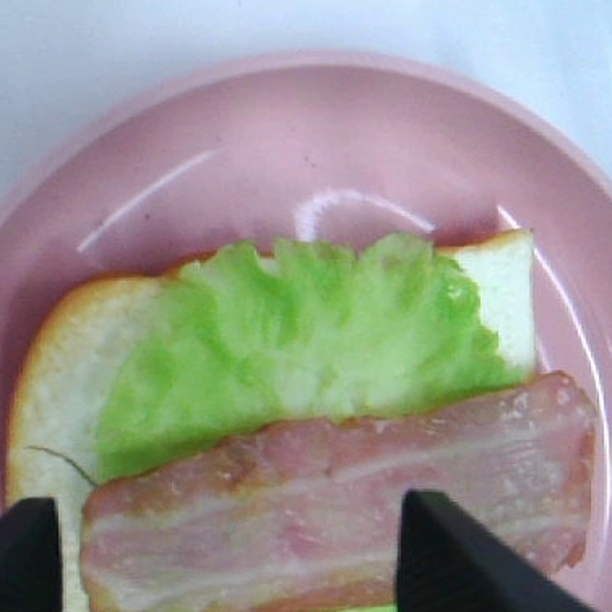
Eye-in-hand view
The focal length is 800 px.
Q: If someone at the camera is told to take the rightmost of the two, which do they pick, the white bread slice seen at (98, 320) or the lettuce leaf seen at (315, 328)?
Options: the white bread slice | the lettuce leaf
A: the lettuce leaf
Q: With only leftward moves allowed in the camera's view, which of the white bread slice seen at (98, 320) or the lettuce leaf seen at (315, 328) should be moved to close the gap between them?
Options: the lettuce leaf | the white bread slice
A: the lettuce leaf
